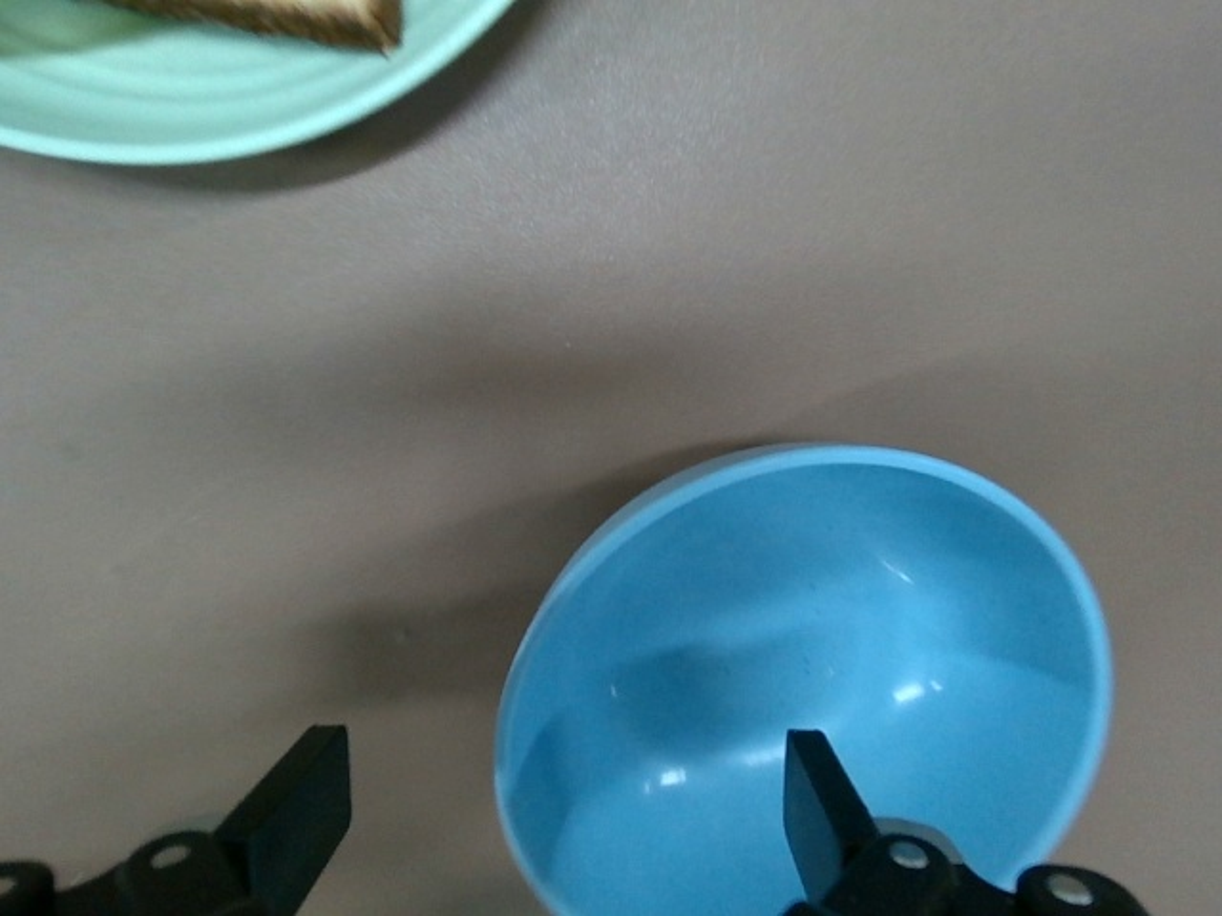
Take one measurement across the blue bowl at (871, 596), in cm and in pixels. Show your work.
Actual size ~ 13.2 cm
Edges: (508, 681), (1110, 681)
Size in pixels = 1110 - 508 = 602 px
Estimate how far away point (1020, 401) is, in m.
0.20
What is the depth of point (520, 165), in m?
0.17
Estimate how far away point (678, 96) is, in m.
0.17
